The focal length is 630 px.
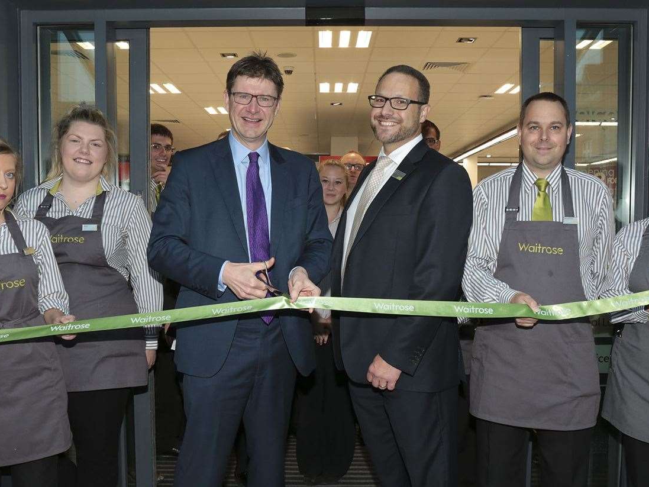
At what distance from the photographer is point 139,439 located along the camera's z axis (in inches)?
132

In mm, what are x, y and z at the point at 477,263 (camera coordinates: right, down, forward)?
(630, 81, 2580)

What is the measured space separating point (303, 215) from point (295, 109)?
11203 millimetres

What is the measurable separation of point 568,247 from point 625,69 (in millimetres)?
1280

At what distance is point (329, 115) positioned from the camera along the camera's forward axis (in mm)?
14268

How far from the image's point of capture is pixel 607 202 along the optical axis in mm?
2549

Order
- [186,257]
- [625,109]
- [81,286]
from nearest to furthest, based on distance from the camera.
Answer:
1. [186,257]
2. [81,286]
3. [625,109]

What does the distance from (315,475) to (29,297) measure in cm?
225

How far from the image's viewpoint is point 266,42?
26.6ft

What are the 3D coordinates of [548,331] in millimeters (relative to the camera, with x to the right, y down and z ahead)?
(894, 349, 2487)

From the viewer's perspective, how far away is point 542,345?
2.49 meters

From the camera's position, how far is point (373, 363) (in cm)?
236

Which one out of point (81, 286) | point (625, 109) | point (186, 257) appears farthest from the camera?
point (625, 109)

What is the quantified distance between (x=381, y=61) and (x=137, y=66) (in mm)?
6377

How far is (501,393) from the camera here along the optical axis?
99.0 inches

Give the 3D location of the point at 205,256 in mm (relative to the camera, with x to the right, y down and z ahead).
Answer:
(-426, 47, 2273)

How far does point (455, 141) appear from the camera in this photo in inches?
706

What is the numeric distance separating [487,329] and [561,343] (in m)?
0.29

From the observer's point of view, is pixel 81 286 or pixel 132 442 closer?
pixel 81 286

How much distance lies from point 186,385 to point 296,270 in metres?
0.60

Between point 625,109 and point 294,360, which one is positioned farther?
point 625,109

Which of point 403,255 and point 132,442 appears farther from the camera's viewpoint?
point 132,442

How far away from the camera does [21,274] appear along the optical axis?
8.03 ft
